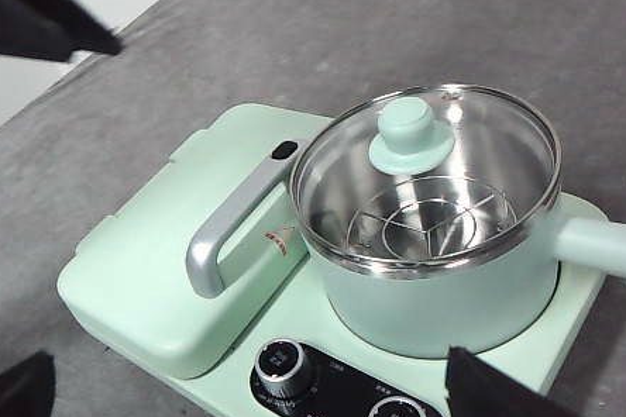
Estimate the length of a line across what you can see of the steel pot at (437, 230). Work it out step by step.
Actual size ≈ 15.8 cm
Edges: (453, 85), (520, 330)
Size in pixels = √((520 - 453)² + (330 - 85)²) = 254 px
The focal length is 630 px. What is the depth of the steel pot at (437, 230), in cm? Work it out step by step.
Distance from the camera = focal length × actual size / size in pixels = 630 × 15.8 / 254 = 39.2 cm
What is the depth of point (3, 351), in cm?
59.6
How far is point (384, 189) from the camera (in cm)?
40.5
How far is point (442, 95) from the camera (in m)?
0.411
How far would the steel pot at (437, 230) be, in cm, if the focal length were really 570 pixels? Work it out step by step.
Distance from the camera = focal length × actual size / size in pixels = 570 × 15.8 / 254 = 35.5 cm
